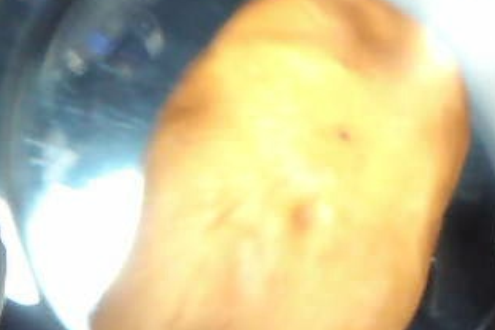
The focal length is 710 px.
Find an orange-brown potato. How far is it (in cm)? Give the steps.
Location: (287, 232)
Endpoints: (145, 185), (428, 276)
Apparent size = √((428 − 145)² + (276 − 185)²) = 297 px
Actual size ≈ 4.9 cm
Depth = focal length × actual size / apparent size = 710 × 4.9 / 297 = 11.7 cm
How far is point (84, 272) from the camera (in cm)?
17.7
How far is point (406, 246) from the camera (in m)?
0.114
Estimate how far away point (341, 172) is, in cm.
11.4
